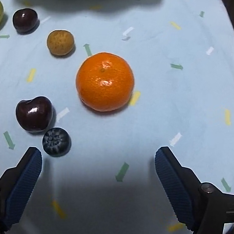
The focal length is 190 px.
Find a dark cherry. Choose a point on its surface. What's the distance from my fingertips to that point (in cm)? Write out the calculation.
Where the fingertips would meet: at (99, 151), depth ≈ 12.9 cm
Dark cherry: at (34, 113), depth ≈ 13.5 cm
Forward = object depth − fingertip depth = 13.5 − 12.9 = 0.6 cm
Right of the fingertips ≈ -4.8 cm
Down from the fingertips ≈ -2.6 cm
Total distance = √(forward² + right² + down²) = √(0.6² + (-4.8)² + (-2.6)²) = 5.5 cm
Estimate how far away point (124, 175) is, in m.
0.134
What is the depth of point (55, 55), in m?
0.181
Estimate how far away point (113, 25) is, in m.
0.199
